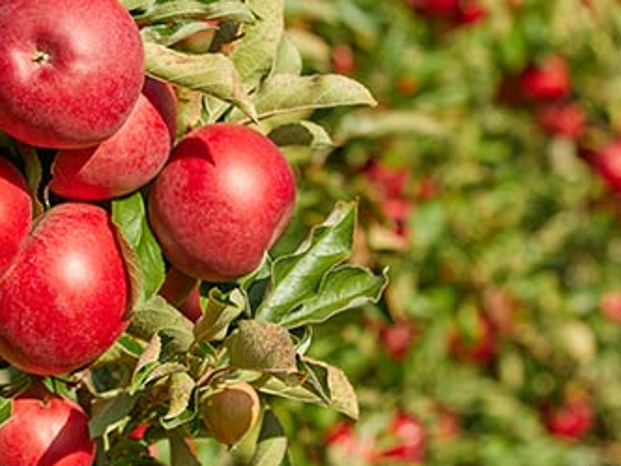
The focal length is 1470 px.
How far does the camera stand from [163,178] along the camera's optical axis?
3.29 feet

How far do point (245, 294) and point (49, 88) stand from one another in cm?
25

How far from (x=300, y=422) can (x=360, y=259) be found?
0.72ft

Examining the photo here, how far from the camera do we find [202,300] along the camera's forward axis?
1.05 metres

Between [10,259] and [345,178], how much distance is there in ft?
3.19

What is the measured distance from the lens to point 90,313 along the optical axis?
0.93 metres

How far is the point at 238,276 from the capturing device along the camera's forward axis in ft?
3.29

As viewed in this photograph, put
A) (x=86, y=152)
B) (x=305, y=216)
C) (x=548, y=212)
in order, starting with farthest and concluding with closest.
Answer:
(x=548, y=212) → (x=305, y=216) → (x=86, y=152)

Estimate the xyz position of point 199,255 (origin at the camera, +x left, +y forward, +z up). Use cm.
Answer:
(7, 98, -2)

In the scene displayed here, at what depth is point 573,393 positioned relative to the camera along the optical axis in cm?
317

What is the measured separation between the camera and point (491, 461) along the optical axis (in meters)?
2.83

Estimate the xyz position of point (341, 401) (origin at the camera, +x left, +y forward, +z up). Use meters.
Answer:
(-0.02, 1.00, -0.11)

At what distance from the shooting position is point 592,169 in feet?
10.7

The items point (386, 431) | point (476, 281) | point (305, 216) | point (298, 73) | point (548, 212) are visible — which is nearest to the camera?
point (298, 73)

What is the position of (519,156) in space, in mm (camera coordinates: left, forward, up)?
(-439, 3117, 162)

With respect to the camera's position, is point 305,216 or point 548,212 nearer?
point 305,216

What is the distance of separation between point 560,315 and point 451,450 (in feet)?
1.53

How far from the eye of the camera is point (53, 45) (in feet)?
2.82

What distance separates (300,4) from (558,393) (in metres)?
1.48

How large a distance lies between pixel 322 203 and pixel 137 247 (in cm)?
70

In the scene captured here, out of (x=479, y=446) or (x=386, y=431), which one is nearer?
(x=386, y=431)

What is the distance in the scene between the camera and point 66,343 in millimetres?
930

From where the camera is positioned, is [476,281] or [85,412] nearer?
[85,412]
